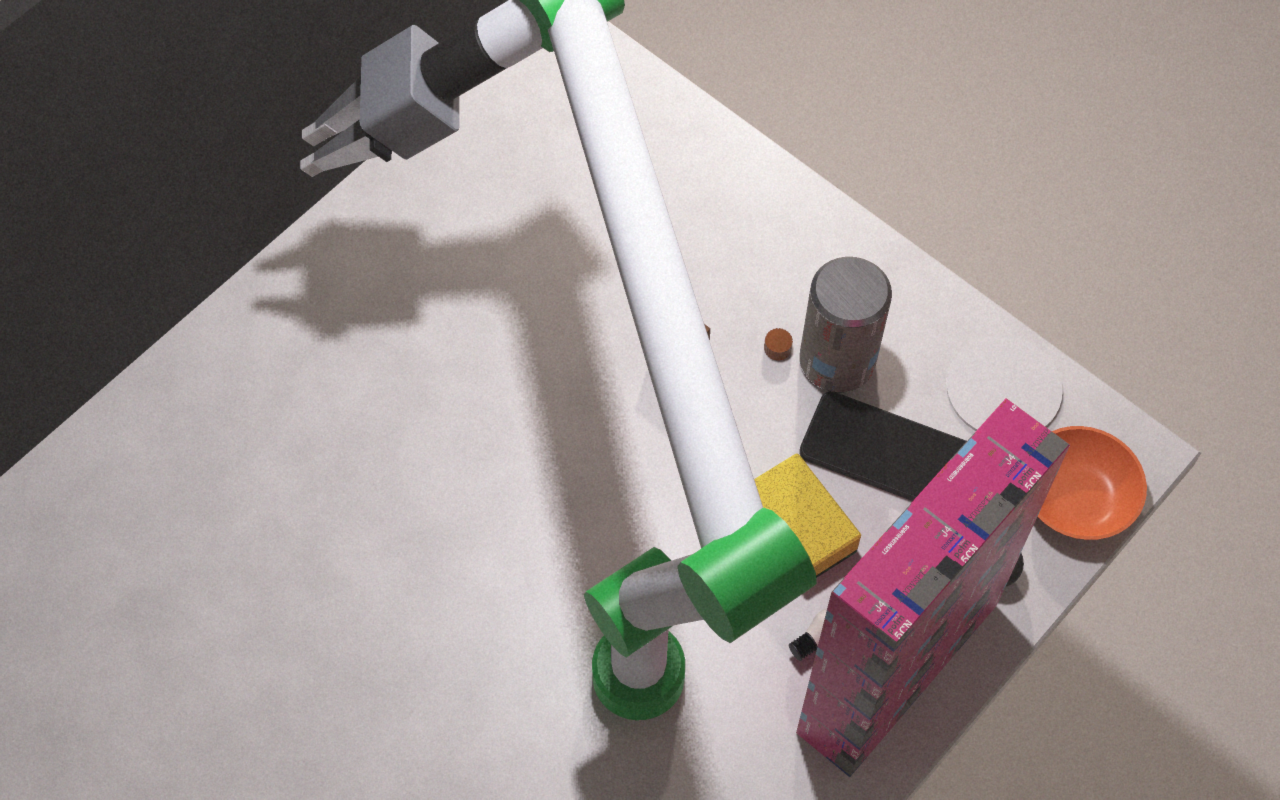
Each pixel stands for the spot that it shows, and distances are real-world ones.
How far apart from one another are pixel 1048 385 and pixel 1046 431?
35.9 cm

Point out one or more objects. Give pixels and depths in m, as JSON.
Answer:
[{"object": "box", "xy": [926, 585], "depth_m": 1.300}, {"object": "sponge", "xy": [809, 512], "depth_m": 1.613}]

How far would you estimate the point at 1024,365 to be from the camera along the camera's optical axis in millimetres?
1711

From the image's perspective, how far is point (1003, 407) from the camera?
4.464 feet

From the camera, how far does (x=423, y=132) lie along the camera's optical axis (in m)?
1.512

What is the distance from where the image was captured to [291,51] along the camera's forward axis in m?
1.603

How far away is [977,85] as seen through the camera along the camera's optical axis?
8.971 ft

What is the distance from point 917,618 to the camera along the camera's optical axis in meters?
1.290

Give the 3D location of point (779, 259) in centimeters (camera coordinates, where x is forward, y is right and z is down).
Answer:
(176.3, 12.3, -12.4)

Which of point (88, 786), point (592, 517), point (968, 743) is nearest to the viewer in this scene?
point (88, 786)

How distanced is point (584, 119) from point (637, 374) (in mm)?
384

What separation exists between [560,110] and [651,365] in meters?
0.638

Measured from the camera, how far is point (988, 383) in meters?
1.703

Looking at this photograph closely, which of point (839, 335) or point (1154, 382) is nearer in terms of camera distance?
point (839, 335)

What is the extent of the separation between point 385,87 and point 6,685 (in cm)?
56.1

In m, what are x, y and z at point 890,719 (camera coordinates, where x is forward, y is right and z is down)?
(1.521, 0.191, 0.244)

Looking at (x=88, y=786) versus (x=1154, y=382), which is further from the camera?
(x=1154, y=382)

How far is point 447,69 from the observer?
148.8cm
